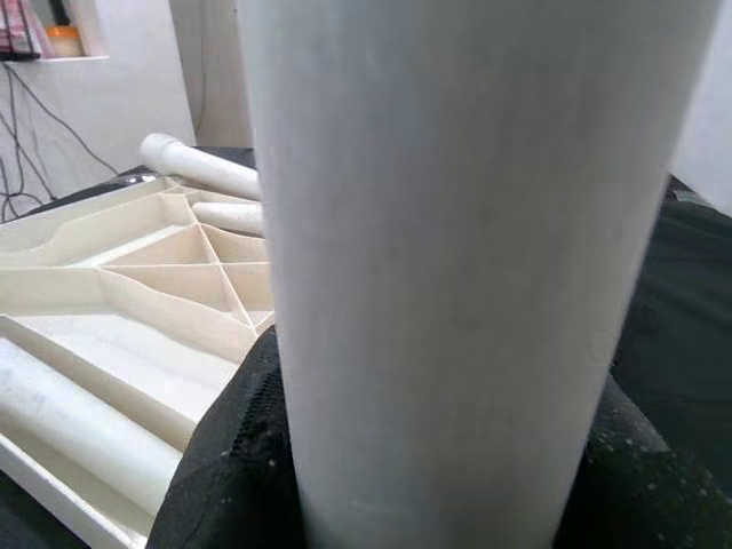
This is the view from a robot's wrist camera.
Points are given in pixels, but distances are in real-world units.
The straight-line distance between the point at (x=97, y=496) and the point at (x=78, y=305) is 15.7 centimeters.
The point at (x=611, y=24) sits 3.8 centimeters from the camera.
The depth of the point at (x=414, y=229) is 4.7 centimeters.
The camera depth at the point at (x=286, y=117) is 4.7 centimeters.
Looking through the camera, the point at (x=78, y=305) is about 32.1 centimeters away.
